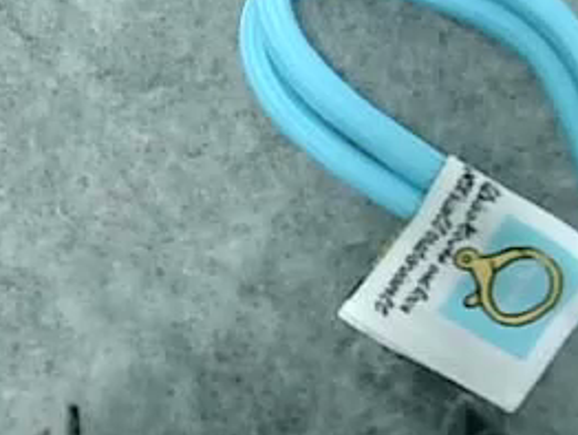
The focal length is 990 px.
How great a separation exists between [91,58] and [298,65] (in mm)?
32

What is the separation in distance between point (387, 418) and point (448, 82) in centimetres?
5.2

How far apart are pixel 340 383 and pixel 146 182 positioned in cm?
4.1

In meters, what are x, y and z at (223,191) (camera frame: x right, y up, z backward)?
(-0.010, 0.004, -0.149)

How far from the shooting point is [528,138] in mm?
156

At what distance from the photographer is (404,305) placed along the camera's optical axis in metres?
0.143

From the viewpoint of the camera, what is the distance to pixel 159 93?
152 millimetres

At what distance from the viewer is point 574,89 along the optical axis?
154 millimetres

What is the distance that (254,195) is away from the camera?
0.149 metres

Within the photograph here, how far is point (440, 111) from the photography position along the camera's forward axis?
15.6 centimetres

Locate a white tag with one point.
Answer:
[475,294]

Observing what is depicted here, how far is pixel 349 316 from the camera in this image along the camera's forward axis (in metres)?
0.144

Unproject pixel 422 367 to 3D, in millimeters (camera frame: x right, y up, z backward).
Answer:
(19, -22, -145)

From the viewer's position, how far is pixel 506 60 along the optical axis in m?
0.160
